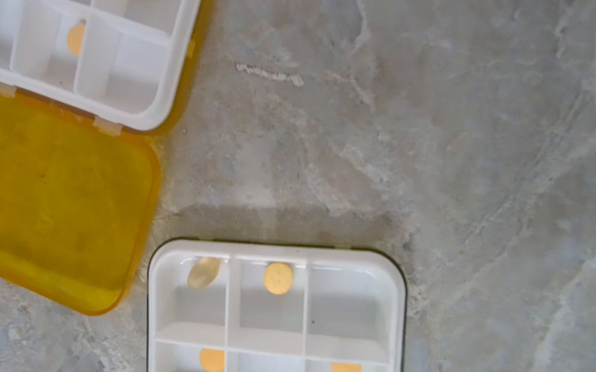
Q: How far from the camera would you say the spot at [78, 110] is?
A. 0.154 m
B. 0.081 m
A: A
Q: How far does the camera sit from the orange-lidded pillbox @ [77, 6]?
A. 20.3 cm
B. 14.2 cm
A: B
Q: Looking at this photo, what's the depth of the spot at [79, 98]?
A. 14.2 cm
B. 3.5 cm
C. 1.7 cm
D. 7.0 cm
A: A
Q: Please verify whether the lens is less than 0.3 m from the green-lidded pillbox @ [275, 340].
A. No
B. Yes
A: B
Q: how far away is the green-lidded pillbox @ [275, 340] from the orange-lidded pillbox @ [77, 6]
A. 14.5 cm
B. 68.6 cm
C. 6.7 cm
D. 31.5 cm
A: A
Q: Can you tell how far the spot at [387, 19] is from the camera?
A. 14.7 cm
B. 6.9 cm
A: A
